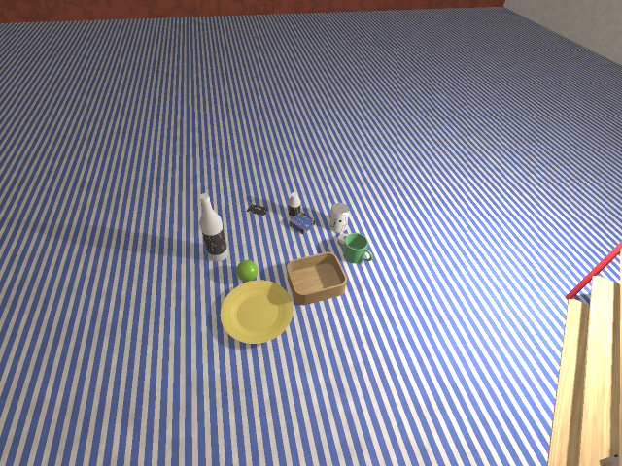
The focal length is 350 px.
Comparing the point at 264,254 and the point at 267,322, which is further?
the point at 264,254

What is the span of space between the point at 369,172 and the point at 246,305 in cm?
94.6

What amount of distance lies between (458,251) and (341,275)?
51.8 centimetres

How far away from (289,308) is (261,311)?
0.313 feet

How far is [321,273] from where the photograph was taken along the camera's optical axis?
1.34 meters

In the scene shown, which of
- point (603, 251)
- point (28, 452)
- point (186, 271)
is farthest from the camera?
point (603, 251)

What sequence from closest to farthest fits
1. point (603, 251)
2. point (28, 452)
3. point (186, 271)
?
point (28, 452) < point (186, 271) < point (603, 251)

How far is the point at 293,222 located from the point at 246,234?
0.20 meters

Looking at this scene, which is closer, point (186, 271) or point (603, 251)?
point (186, 271)

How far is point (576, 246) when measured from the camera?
149.0 centimetres

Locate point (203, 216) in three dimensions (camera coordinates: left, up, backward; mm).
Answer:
(370, 55, -1219)

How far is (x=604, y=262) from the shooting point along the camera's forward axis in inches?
45.16

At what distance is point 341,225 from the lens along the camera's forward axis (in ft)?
4.80

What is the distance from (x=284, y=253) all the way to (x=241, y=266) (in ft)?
0.66

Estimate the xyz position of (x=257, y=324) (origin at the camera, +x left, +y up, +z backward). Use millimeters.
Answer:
(181, -308, -1187)

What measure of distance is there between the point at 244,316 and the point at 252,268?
17.2cm

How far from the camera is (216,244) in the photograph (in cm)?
129.6

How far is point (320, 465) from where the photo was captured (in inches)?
36.31

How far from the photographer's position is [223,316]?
1.18m

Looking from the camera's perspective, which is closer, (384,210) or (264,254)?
(264,254)

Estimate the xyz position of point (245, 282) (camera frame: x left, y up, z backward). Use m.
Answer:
(0.237, -0.180, -1.275)

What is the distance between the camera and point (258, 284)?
127.9 centimetres

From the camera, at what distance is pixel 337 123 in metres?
2.10
